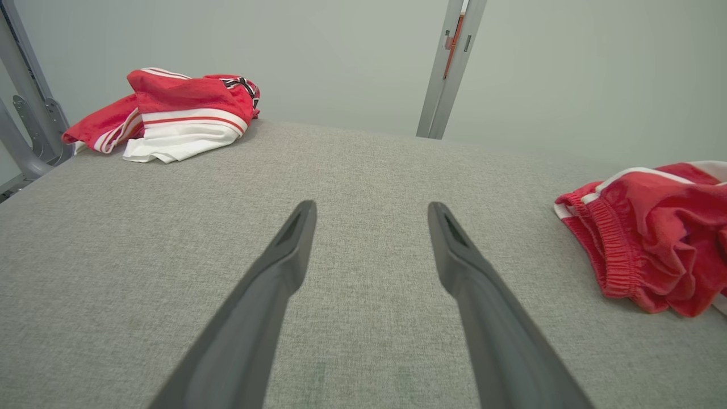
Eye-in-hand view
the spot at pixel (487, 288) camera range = 7 centimetres.
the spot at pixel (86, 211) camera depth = 23 centimetres.
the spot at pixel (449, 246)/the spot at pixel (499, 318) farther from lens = The spot at pixel (449, 246).
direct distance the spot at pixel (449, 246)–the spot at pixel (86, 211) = 30 centimetres.
